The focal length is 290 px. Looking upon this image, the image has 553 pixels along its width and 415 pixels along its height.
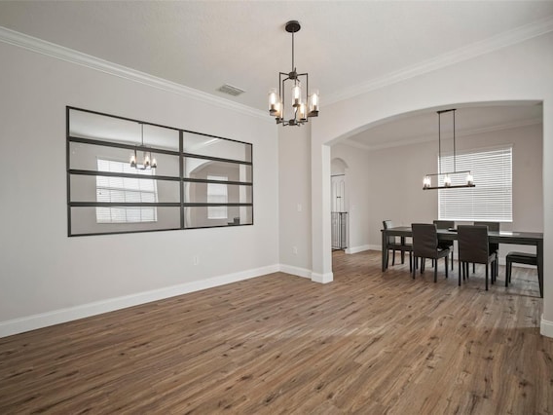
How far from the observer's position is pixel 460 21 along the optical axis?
2.82 metres

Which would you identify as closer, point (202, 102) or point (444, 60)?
point (444, 60)

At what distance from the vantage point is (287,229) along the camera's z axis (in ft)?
18.1

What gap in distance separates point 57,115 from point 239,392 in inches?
134

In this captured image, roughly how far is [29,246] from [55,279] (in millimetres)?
430

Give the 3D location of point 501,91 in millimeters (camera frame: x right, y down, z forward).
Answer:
(2436, -1258, 3110)

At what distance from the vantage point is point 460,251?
4.69 meters

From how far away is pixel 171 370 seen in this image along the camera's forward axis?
2264mm

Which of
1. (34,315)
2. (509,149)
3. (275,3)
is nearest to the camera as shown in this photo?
(275,3)

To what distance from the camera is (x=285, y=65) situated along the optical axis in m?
3.62

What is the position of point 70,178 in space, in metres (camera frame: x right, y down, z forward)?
(-2.36, -0.33, 3.27)

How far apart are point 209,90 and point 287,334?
141 inches

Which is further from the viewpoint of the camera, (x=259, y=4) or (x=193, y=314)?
(x=193, y=314)

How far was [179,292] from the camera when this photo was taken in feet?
13.7

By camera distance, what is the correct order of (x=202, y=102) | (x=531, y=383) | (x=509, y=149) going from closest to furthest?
(x=531, y=383)
(x=202, y=102)
(x=509, y=149)

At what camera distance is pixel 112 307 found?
11.6 ft

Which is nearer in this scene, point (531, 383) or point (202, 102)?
point (531, 383)

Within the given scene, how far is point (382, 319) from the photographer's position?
3.26 m

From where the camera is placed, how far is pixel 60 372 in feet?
7.36

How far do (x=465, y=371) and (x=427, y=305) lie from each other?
1.57m

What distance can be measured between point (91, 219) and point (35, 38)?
1986 millimetres

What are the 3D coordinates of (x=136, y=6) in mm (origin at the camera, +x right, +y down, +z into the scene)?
(-1252, -1802, 2556)

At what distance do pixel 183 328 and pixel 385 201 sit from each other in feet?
22.5
